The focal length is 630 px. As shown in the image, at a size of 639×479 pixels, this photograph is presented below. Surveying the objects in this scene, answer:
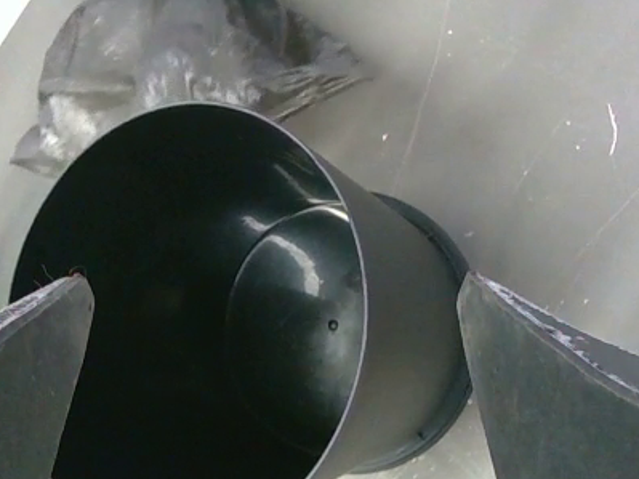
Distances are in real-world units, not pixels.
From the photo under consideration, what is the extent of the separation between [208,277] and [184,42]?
272mm

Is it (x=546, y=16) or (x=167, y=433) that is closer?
(x=167, y=433)

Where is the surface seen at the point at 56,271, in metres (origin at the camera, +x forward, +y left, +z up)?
(0.371, 0.158, -0.019)

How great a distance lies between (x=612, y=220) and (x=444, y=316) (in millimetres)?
157

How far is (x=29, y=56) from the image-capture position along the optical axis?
2.458 ft

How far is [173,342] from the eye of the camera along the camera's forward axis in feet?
1.61

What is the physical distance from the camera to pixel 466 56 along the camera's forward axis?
536 millimetres

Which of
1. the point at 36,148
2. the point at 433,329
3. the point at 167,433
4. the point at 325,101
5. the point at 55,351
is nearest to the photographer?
the point at 55,351

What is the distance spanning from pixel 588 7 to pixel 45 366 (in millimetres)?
515

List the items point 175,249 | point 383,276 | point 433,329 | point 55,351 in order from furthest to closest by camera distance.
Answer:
point 175,249 > point 433,329 > point 383,276 > point 55,351

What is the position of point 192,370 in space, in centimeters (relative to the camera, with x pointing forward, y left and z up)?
(50.5, 10.2, -10.5)

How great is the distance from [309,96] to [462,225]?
7.44 inches

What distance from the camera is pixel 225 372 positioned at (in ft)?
1.79

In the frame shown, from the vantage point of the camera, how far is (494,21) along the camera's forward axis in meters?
0.53

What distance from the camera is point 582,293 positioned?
475 mm

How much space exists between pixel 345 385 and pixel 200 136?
0.808 ft

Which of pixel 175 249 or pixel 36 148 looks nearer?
pixel 175 249

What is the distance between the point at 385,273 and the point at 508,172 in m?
0.24

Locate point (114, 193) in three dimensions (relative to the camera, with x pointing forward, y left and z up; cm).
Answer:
(39.0, 13.0, 2.9)

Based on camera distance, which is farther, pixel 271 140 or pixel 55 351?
pixel 271 140

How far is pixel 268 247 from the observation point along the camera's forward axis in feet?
1.85

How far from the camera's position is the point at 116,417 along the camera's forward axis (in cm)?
40.1

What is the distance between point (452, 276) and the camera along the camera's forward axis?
0.48m
